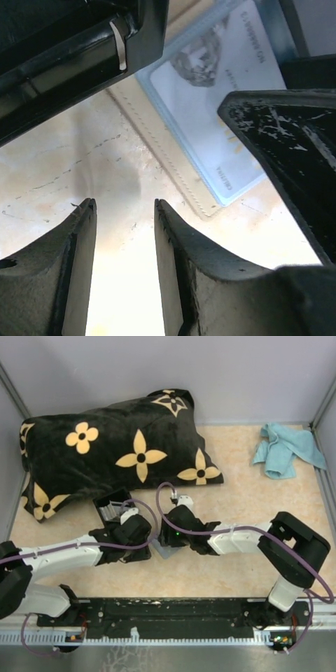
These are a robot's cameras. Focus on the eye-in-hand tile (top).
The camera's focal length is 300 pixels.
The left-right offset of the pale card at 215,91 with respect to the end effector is 4.3 cm right.
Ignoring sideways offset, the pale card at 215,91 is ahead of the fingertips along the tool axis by 3.9 cm.
